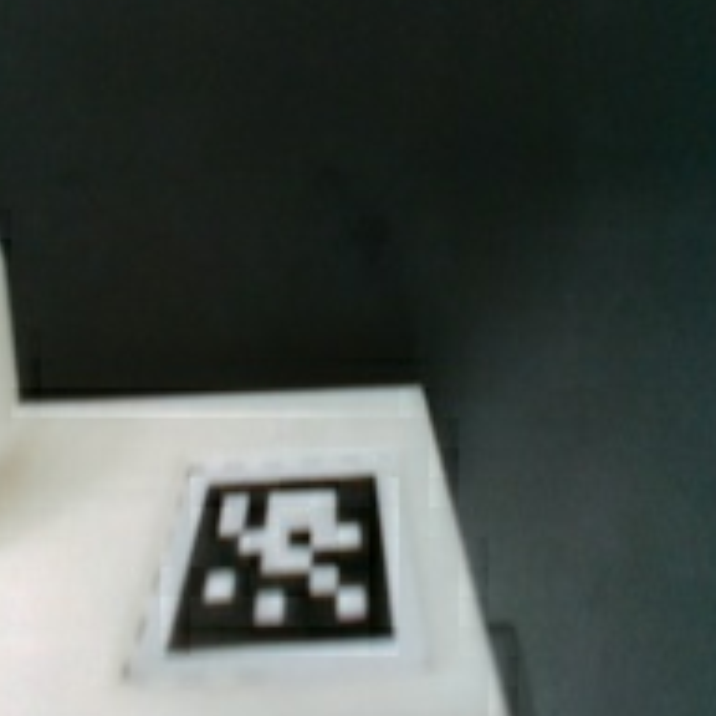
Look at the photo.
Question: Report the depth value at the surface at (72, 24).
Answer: 8.0 cm

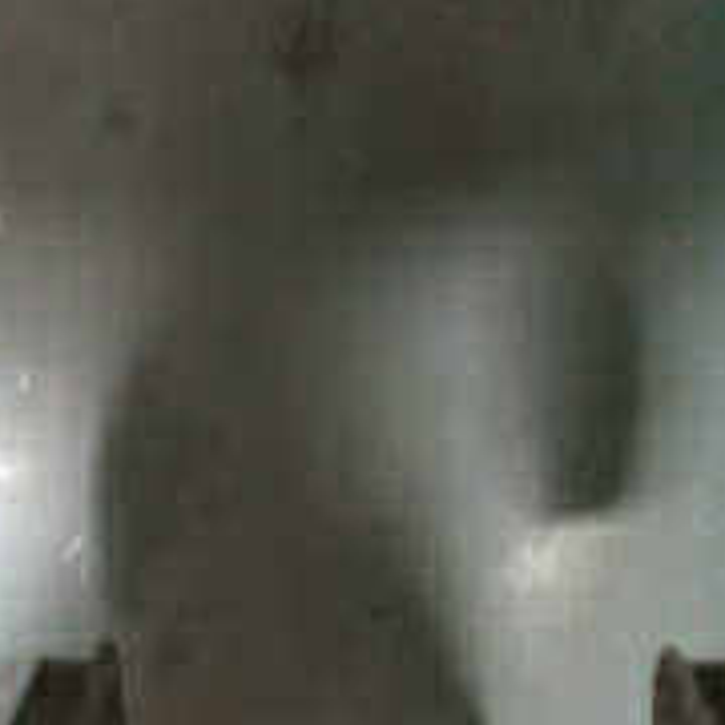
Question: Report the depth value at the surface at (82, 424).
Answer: 8.6 cm

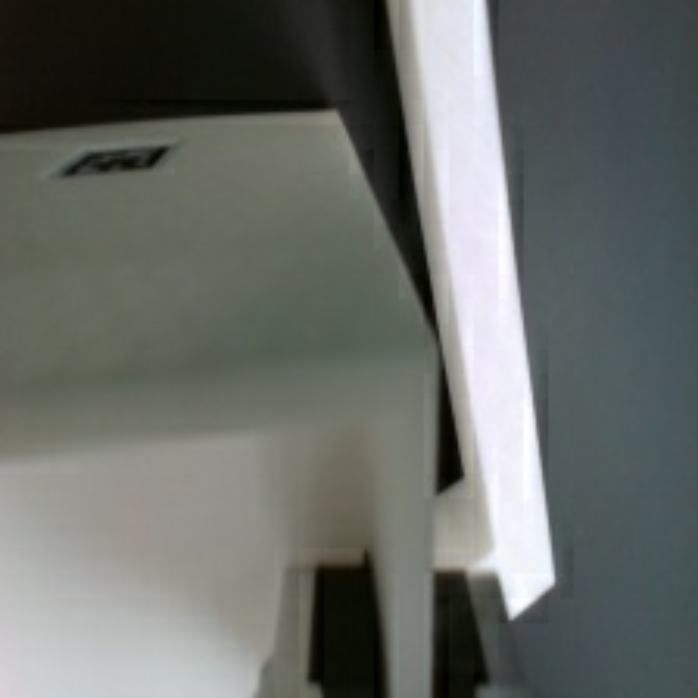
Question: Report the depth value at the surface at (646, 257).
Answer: 19.5 cm

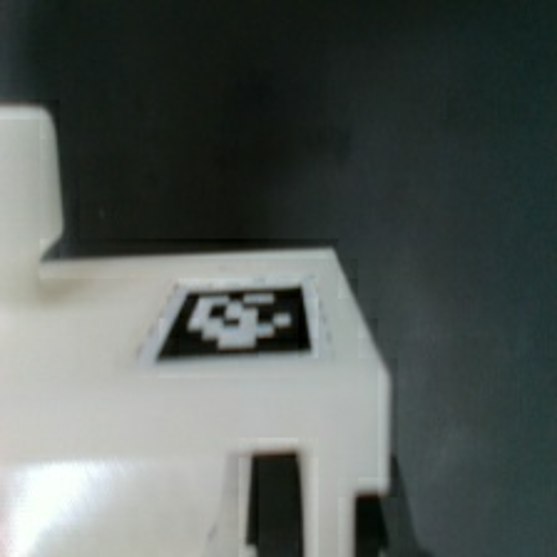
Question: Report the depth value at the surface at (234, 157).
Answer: 12.1 cm

